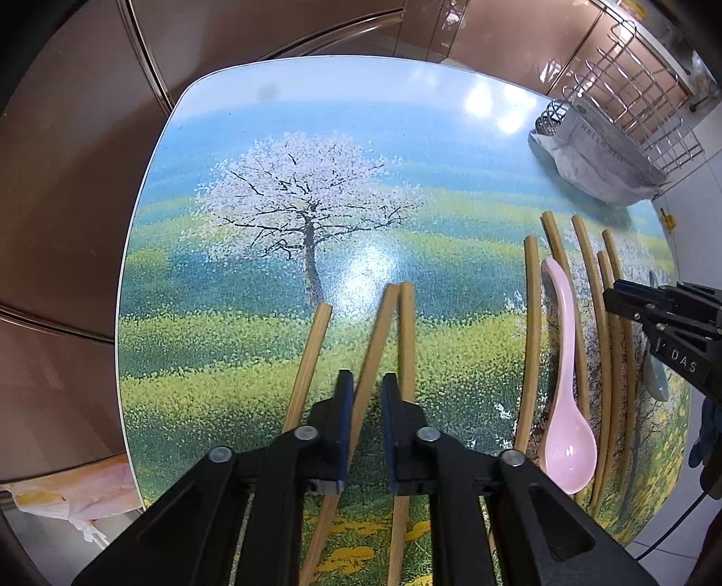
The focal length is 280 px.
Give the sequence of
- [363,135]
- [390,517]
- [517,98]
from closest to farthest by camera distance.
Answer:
[390,517]
[363,135]
[517,98]

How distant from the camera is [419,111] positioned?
17.9cm

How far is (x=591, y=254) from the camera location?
0.168 m

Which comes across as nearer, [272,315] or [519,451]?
[519,451]

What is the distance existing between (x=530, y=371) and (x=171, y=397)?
19.9cm

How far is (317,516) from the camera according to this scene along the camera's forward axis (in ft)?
0.366

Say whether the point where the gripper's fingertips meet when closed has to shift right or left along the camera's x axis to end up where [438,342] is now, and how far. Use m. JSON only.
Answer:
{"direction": "right", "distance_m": 0.037}

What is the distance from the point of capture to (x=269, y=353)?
0.128 meters

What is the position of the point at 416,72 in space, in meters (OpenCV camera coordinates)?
(0.048, -0.227, 0.195)

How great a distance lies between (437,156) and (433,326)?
119 mm

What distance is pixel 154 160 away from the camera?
14.4 centimetres

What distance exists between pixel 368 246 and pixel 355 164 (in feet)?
0.192

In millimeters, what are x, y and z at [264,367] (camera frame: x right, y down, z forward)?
(-49, 29, 126)

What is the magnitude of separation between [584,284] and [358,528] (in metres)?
0.221

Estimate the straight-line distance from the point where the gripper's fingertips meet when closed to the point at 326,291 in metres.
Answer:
0.047

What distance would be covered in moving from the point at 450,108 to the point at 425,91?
29 millimetres

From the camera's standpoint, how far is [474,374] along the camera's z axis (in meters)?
0.138

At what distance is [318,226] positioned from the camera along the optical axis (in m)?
0.146

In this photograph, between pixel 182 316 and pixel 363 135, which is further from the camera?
pixel 363 135

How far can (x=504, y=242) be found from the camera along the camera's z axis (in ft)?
0.520

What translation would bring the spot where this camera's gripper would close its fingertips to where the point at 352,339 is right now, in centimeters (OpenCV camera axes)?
(-0.6, -1.9, 0.4)

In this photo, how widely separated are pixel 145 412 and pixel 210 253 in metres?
0.099

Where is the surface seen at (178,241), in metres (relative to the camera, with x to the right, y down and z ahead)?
(-0.111, -0.039, 0.134)

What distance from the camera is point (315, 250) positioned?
0.467 ft

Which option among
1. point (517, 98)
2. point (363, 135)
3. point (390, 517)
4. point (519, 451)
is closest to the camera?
point (519, 451)

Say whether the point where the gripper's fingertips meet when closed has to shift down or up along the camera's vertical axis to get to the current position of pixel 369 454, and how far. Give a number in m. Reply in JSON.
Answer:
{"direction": "down", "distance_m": 0.037}

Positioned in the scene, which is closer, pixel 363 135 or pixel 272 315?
pixel 272 315
